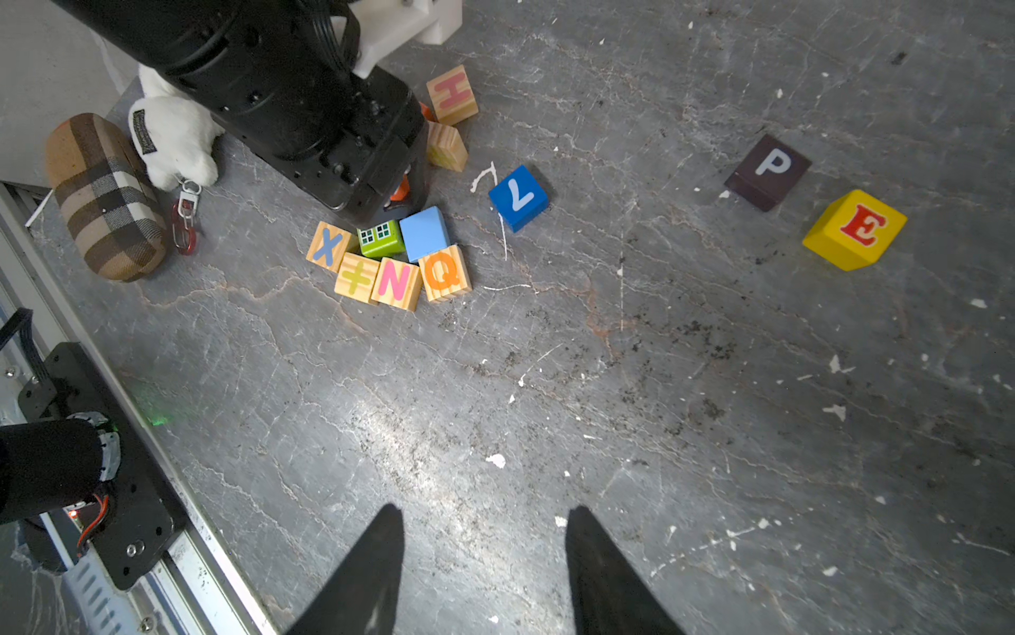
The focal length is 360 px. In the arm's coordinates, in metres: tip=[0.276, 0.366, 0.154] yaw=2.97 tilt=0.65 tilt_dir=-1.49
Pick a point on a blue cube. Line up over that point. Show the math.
Blue cube: at (519, 199)
Spot straight below the gripper: (531, 437)
Offset right in the picture ≈ -0.005 m
Offset up in the picture ≈ 0.145 m
Picture right, in the arm's axes = (cos(yaw), sin(yaw)) = (cos(2.97), sin(2.97)) = (-0.985, 0.171)
Picture up, in the arm's axes = (-sin(yaw), cos(yaw)) = (-0.171, -0.985)
Move = offset right × picture right + offset up × picture up = -0.005 × (-0.985, 0.171) + 0.145 × (-0.171, -0.985) = (-0.020, -0.144) m
New position = tip + move = (0.276, 0.366) + (-0.020, -0.144) = (0.256, 0.222) m
Distance to move = √((-0.020)² + (-0.144)²) = 0.145 m
Lined up before the move (within 0.02 m)? 0.145 ≥ 0.02, so no
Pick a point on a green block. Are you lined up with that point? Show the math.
Green block: at (382, 241)
Spot straight below the gripper: (531, 437)
Offset right in the picture ≈ -0.102 m
Offset up in the picture ≈ 0.123 m
Picture right, in the arm's axes = (cos(yaw), sin(yaw)) = (cos(2.97), sin(2.97)) = (-0.985, 0.171)
Picture up, in the arm's axes = (-sin(yaw), cos(yaw)) = (-0.171, -0.985)
Move = offset right × picture right + offset up × picture up = -0.102 × (-0.985, 0.171) + 0.123 × (-0.171, -0.985) = (0.079, -0.139) m
New position = tip + move = (0.276, 0.366) + (0.079, -0.139) = (0.355, 0.227) m
Distance to move = √(0.079² + (-0.139)²) = 0.160 m
Lined up (within 0.02 m)? 0.160 ≥ 0.02, so no
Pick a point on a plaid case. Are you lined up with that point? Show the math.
Plaid case: at (93, 162)
Spot straight below the gripper: (531, 437)
Offset right in the picture ≈ -0.361 m
Offset up in the picture ≈ 0.200 m
Picture right, in the arm's axes = (cos(yaw), sin(yaw)) = (cos(2.97), sin(2.97)) = (-0.985, 0.171)
Picture up, in the arm's axes = (-sin(yaw), cos(yaw)) = (-0.171, -0.985)
Move = offset right × picture right + offset up × picture up = -0.361 × (-0.985, 0.171) + 0.200 × (-0.171, -0.985) = (0.321, -0.259) m
New position = tip + move = (0.276, 0.366) + (0.321, -0.259) = (0.597, 0.107) m
Distance to move = √(0.321² + (-0.259)²) = 0.412 m
Lined up (within 0.02 m)? 0.412 ≥ 0.02, so no
